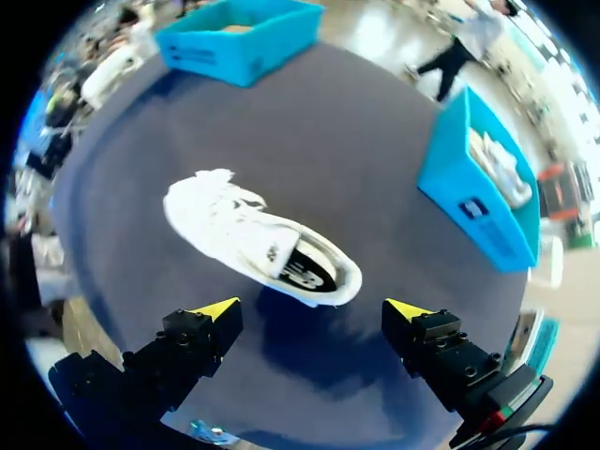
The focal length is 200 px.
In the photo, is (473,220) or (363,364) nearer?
(363,364)

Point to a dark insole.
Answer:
(309, 267)

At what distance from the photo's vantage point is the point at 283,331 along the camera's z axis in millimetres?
272

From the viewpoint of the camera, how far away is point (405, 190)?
338mm

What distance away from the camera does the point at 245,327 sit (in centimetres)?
26.4

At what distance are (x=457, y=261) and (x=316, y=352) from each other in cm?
33.4

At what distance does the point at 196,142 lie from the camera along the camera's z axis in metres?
0.296

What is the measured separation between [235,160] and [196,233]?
15.2 centimetres

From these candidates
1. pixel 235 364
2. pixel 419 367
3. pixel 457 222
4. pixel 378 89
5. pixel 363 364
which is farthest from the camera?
pixel 378 89

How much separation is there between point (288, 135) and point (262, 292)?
0.268 meters

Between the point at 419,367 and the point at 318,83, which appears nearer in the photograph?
the point at 419,367

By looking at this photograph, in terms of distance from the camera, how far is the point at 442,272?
326 mm

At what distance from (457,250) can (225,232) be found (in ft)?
1.405

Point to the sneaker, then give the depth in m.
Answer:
(254, 235), 0.203 m

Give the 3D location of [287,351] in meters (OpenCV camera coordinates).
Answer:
(-0.040, 0.189, 0.267)

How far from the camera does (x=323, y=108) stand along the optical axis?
0.342 metres

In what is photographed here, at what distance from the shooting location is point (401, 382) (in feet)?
0.914

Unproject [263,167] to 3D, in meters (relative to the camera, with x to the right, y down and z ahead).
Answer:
(-0.081, -0.104, 0.306)

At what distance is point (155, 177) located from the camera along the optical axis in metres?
0.275
